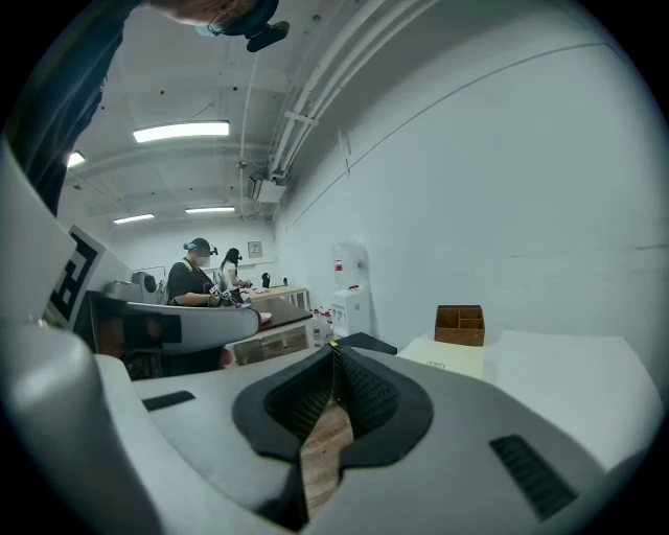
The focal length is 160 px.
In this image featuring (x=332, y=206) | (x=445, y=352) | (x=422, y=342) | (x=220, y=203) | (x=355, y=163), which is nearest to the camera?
(x=445, y=352)

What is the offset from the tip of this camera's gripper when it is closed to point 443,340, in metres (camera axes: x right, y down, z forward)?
(0.442, 0.239, 0.421)

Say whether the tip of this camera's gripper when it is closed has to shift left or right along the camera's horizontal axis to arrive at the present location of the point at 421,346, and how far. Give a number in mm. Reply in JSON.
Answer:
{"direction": "right", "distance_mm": 300}

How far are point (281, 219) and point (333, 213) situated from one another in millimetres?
2625

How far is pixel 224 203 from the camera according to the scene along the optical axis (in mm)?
3702

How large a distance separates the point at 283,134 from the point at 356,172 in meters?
1.05

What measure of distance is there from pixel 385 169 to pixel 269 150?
7.856 feet

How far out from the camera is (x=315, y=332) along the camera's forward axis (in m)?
2.16

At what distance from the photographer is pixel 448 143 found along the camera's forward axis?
71.0cm

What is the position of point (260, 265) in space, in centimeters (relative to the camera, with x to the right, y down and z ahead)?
(-245.1, -5.1, 491.4)

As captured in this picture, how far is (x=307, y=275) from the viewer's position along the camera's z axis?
288.8 cm

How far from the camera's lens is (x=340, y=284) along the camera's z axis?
1.53 meters

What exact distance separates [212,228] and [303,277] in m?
3.66

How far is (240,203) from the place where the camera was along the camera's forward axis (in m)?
3.77

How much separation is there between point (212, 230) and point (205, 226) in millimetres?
275

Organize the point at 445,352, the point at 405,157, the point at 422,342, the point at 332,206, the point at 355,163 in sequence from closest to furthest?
the point at 445,352, the point at 422,342, the point at 405,157, the point at 355,163, the point at 332,206

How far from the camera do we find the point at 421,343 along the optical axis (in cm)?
48.3

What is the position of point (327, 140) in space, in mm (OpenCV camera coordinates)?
(-104, -1759, 1836)

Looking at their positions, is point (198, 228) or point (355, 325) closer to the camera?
point (355, 325)

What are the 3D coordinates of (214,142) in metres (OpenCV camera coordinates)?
(-2.074, -2.155, 1.889)

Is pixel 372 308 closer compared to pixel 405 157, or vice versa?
pixel 405 157

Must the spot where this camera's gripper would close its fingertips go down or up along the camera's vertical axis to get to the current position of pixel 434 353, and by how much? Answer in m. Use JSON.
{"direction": "down", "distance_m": 0.214}

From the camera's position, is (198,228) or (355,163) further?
(198,228)

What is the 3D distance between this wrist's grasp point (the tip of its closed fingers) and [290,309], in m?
1.43

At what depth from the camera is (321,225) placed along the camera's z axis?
2235mm

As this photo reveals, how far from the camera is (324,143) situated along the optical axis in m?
1.91

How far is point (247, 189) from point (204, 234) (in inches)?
82.26
